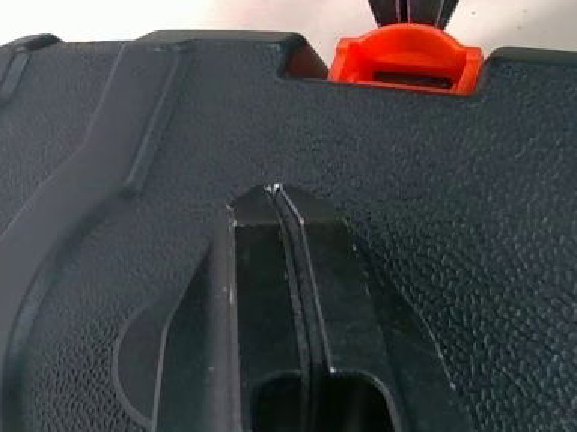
**Question:** How long do you think the orange latch at x=406, y=59 is? (Unit: meters) Format: JSON
**Answer:** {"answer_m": 0.028}

**Question:** I want to know how far the orange latch at x=406, y=59 is from the camera. (Unit: meters) Format: JSON
**Answer:** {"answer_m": 0.114}

